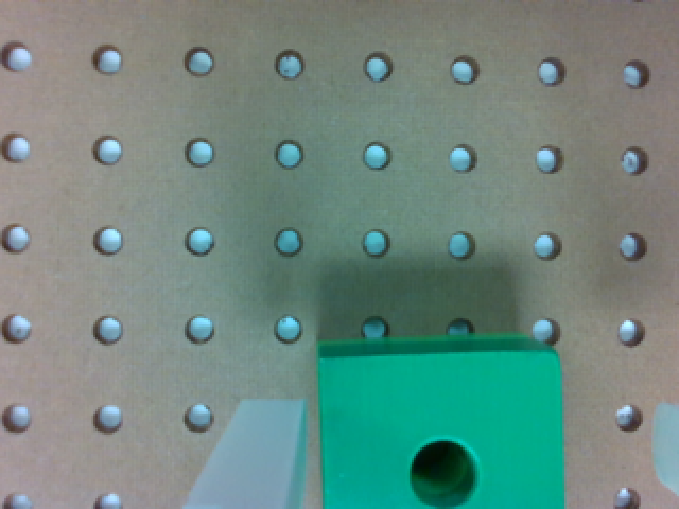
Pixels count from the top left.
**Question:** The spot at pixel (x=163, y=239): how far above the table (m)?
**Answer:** about 0.000 meters

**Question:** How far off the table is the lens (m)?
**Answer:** about 0.187 meters

